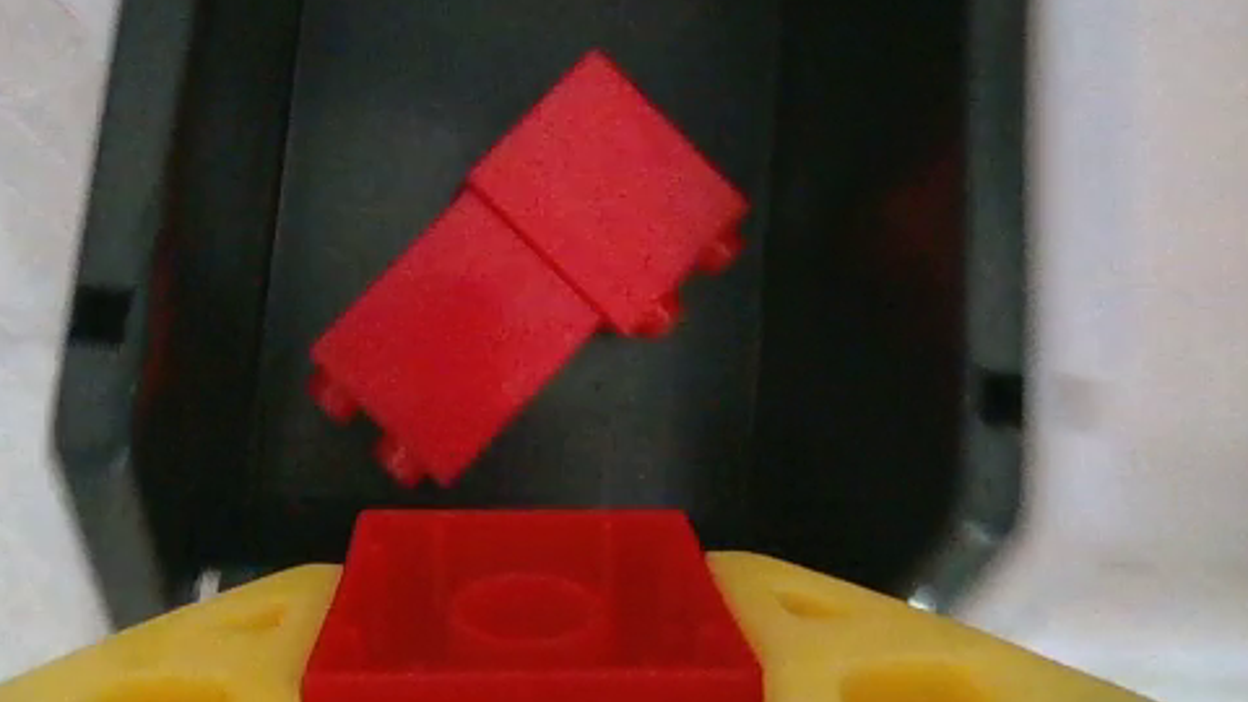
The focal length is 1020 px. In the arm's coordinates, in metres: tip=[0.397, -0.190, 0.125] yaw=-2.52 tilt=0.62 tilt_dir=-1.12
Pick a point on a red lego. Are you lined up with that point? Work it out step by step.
Red lego: pixel (529, 682)
Spot straight below the gripper: (526, 618)
Gap right in the image ≈ -0.004 m
Gap up in the image ≈ 0.003 m
Image right, in the arm's axes = (cos(yaw), sin(yaw)) = (cos(-2.52), sin(-2.52)) = (-0.813, -0.582)
Image up, in the arm's axes = (-sin(yaw), cos(yaw)) = (0.582, -0.813)
Move = gap right * image right + gap up * image up = -0.004 * (-0.813, -0.582) + 0.003 * (0.582, -0.813) = (0.005, 0.000) m
Target = tip + move = (0.397, -0.190) + (0.005, 0.000) = (0.402, -0.190) m
Length of the move = sqrt(0.005^2 + 0.000^2) = 0.005 m
Lined up (within 0.02 m)? 0.005 < 0.02, so yes
